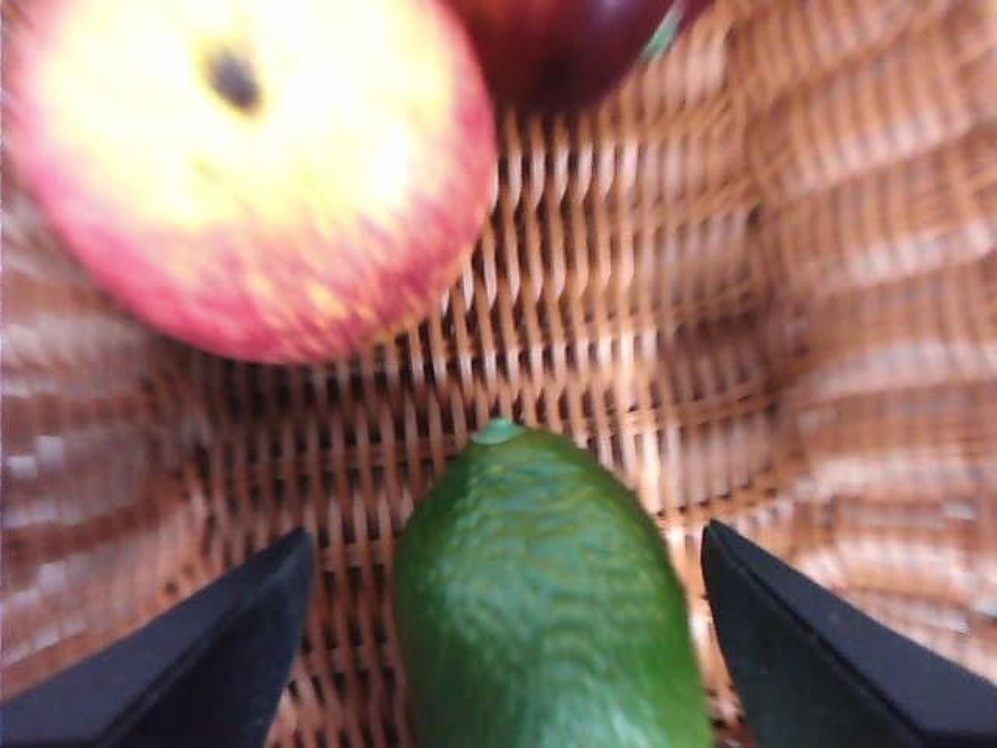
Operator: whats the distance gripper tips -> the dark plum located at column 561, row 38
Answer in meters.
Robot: Close to 0.087 metres.
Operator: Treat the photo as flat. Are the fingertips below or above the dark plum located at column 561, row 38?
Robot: In the photo, the fingertips are below the dark plum located at column 561, row 38.
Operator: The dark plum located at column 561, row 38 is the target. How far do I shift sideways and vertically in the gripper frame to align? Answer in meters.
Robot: Go 0.008 metres right and 0.082 metres up.
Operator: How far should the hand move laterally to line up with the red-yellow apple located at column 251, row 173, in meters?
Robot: It comes to 0.035 metres left.
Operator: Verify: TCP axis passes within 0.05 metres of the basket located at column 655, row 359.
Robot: Yes
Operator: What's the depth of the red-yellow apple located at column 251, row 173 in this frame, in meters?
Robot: About 0.095 metres.
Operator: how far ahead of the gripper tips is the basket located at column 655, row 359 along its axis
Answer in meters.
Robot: 0.050 metres.
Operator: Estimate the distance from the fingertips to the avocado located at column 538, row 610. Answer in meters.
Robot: That's about 0.016 metres.
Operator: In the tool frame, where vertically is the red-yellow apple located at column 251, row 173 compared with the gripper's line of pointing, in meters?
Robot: About 0.063 metres up.
